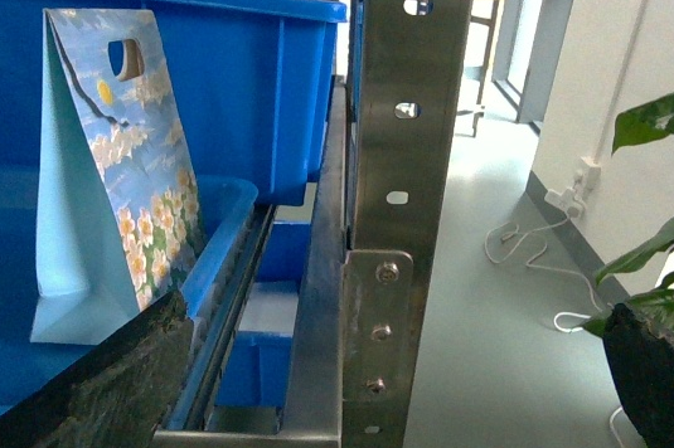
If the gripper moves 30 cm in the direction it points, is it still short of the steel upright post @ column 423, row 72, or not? Nope
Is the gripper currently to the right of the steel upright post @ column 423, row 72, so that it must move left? Nope
